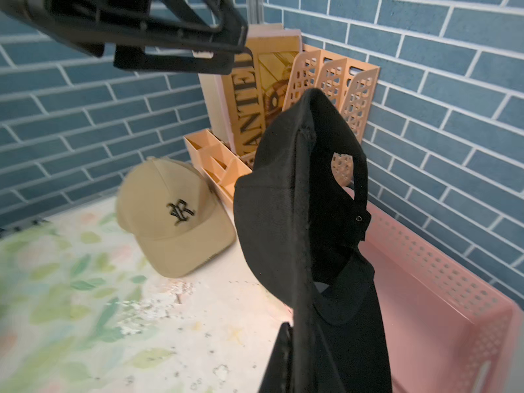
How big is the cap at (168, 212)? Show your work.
Actual size ≈ 22.5 cm
Edges: (136, 166), (204, 262)
Size in pixels = sqrt((204 - 136)^2 + (262 - 166)^2) = 118 px
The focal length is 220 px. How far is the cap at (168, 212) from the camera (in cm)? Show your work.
Distance from the camera = focal length * actual size / size in pixels = 220 * 22.5 / 118 = 41.9 cm
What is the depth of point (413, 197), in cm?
52.5
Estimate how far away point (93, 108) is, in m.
0.508
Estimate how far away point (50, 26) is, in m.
0.093
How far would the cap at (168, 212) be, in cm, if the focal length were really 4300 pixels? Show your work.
Distance from the camera = focal length * actual size / size in pixels = 4300 * 22.5 / 118 = 819.9 cm
